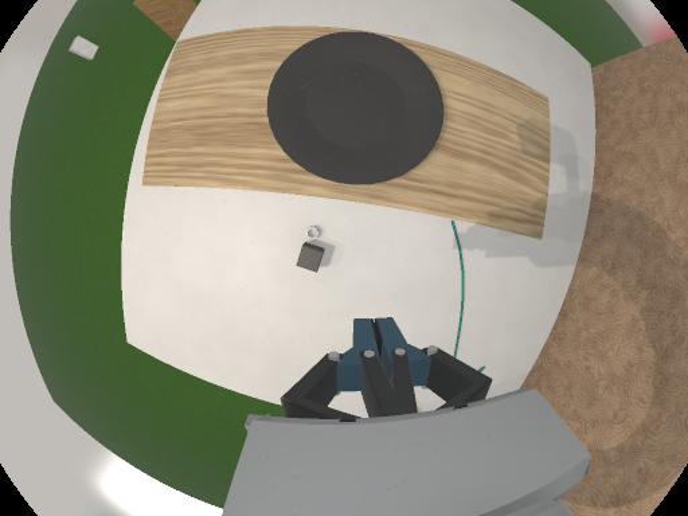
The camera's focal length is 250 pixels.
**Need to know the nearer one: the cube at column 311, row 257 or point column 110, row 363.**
the cube at column 311, row 257

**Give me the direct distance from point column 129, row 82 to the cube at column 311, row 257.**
approx. 205.4cm

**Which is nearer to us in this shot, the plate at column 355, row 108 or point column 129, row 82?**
the plate at column 355, row 108

